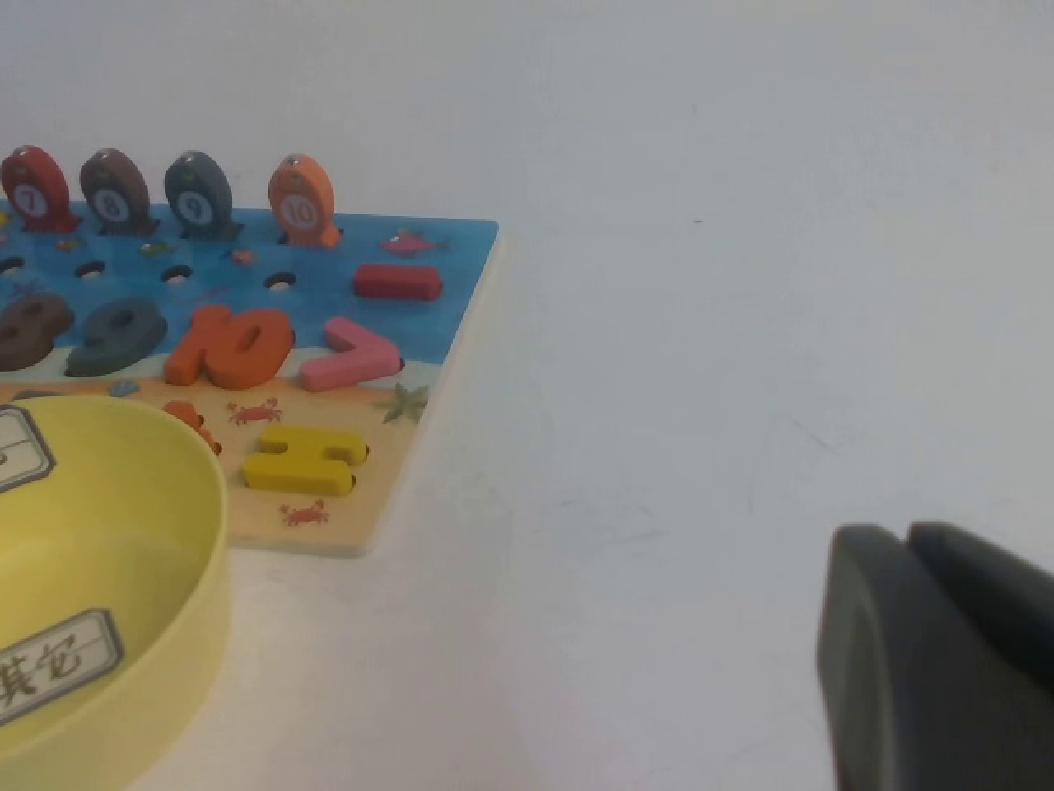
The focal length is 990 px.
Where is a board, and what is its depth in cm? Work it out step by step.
Position in the image: (392, 280)
Endpoints: (40, 359), (440, 390)
Span in the image = √((440 − 40)² + (390 − 359)²) = 401 px
Physical span ≈ 15.2 cm
Depth = focal length × physical span / span in the image = 990 × 15.2 / 401 = 37.5 cm
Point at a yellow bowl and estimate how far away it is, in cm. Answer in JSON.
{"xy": [116, 610], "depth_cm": 27.9}
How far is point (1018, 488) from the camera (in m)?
0.290
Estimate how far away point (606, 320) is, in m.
0.371
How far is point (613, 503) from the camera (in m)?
0.300
